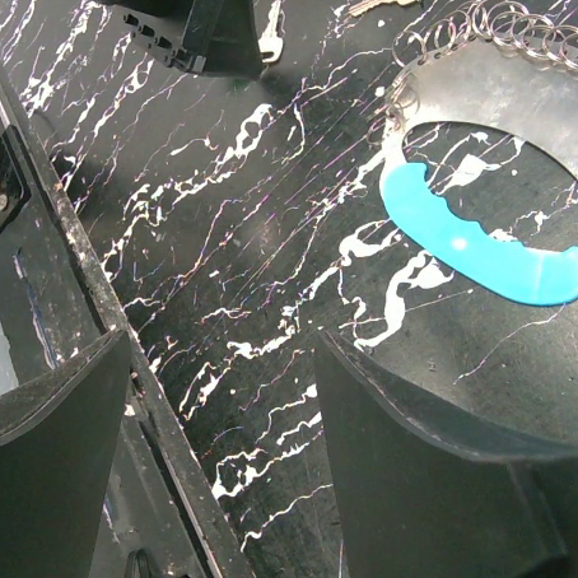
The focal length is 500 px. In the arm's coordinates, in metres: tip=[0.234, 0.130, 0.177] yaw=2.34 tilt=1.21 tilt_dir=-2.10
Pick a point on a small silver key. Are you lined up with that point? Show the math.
Small silver key: pixel (271, 43)
Where the gripper would land, going straight down: (397, 375)
Offset right in the image ≈ -0.070 m
Offset up in the image ≈ 0.249 m
Image right, in the arm's axes = (cos(yaw), sin(yaw)) = (cos(2.34), sin(2.34)) = (-0.696, 0.718)
Image up, in the arm's axes = (-sin(yaw), cos(yaw)) = (-0.718, -0.696)
Move = offset right × image right + offset up × image up = -0.070 × (-0.696, 0.718) + 0.249 × (-0.718, -0.696) = (-0.130, -0.224) m
Target = tip + move = (0.234, 0.130) + (-0.130, -0.224) = (0.104, -0.094) m
Distance to move = √((-0.130)² + (-0.224)²) = 0.259 m
Lined up (within 0.02 m)? 0.259 ≥ 0.02, so no
